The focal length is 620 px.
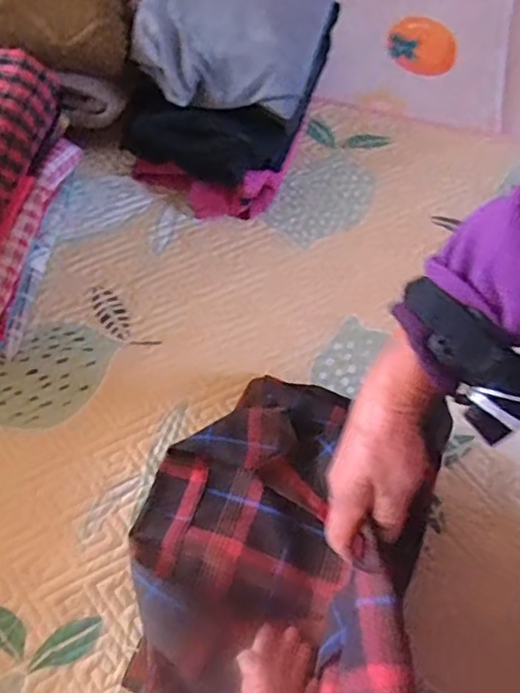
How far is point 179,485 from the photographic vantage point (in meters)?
0.564

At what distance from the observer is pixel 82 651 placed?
0.492 meters

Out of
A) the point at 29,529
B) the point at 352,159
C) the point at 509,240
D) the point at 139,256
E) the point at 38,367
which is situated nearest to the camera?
the point at 509,240

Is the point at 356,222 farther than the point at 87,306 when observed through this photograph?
Yes

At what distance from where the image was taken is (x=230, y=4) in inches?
26.21

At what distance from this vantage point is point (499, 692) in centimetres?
51.5

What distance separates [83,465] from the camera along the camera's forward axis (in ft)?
1.880

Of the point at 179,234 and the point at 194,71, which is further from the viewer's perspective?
the point at 179,234

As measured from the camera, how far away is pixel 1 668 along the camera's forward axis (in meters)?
0.479

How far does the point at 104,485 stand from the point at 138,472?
33 millimetres

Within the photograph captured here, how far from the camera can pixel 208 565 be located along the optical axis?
0.523 m

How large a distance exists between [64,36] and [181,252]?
0.246m

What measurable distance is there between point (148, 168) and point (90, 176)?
82mm

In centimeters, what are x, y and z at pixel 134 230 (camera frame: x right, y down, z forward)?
(-14.6, -13.5, 72.2)

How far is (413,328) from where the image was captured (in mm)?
391

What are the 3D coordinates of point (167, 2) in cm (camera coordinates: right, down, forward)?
(-9.5, -34.9, 64.4)

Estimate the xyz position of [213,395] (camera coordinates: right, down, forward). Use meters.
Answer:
(-0.047, 0.050, 0.625)

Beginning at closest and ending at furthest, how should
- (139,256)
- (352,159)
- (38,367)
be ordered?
(38,367)
(139,256)
(352,159)

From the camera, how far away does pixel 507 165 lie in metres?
0.818

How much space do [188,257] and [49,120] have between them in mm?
200

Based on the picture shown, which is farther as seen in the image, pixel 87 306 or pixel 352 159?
pixel 352 159

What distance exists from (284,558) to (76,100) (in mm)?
534

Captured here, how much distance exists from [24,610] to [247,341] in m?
0.331
